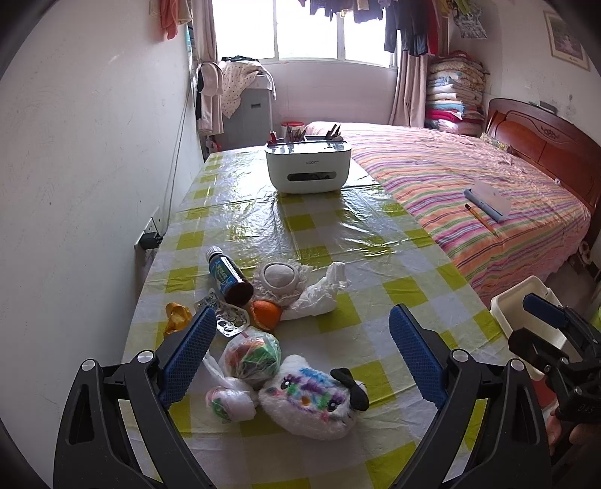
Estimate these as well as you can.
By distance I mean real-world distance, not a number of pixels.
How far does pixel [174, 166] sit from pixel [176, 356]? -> Approximately 117.3 cm
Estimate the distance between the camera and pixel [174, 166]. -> Approximately 98.4 cm
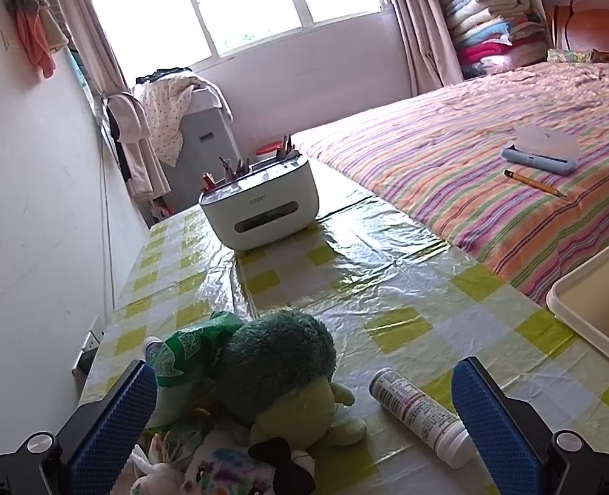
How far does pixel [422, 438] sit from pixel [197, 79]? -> Approximately 230.0 cm
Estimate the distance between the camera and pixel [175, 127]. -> Approximately 203.3 cm
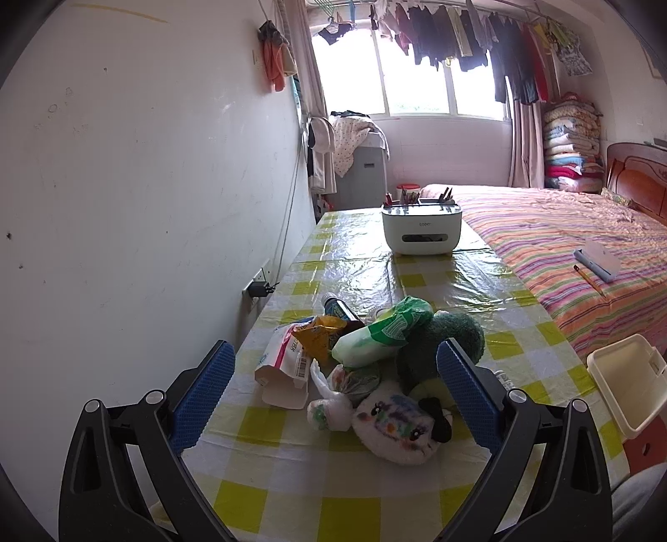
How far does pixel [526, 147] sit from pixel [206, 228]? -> Approximately 309.9 cm
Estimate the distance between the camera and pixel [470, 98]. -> Approximately 210.8 cm
